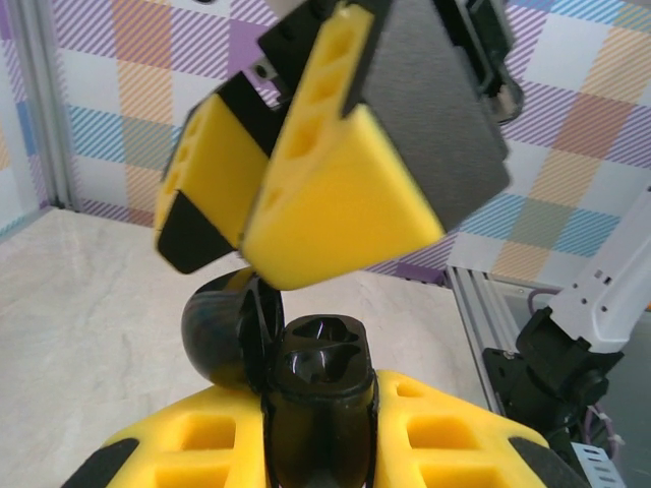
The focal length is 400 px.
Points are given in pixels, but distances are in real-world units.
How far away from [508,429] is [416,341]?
1.736 ft

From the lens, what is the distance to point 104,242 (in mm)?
633

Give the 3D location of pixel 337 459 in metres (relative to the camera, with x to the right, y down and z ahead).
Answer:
(0.003, 0.036, 0.067)

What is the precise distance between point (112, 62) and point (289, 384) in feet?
2.358

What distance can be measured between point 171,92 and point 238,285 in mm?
660

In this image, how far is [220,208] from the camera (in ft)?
0.454

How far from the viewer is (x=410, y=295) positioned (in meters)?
0.661

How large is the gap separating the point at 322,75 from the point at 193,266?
0.248ft

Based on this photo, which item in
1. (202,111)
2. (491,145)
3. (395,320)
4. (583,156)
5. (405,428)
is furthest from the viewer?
(583,156)

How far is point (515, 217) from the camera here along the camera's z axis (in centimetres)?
70.2

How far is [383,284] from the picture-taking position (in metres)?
0.673

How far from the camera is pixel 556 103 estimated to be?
601 mm

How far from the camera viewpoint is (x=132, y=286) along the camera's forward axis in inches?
22.05

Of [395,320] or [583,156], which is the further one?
[583,156]

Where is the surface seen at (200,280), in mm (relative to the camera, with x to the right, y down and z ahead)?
(-178, 52, 597)

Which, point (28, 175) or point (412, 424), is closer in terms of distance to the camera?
point (412, 424)

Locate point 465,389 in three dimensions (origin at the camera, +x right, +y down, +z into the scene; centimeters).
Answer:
(18.6, 18.5, 50.9)

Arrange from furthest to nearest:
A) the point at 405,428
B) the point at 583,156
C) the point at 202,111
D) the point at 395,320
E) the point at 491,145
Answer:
1. the point at 583,156
2. the point at 395,320
3. the point at 202,111
4. the point at 491,145
5. the point at 405,428

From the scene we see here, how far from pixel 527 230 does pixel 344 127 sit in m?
0.739

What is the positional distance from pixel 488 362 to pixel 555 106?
399 mm

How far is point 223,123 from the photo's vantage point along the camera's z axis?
0.141m

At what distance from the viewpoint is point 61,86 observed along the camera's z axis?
649 mm

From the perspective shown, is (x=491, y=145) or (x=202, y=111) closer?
(x=491, y=145)
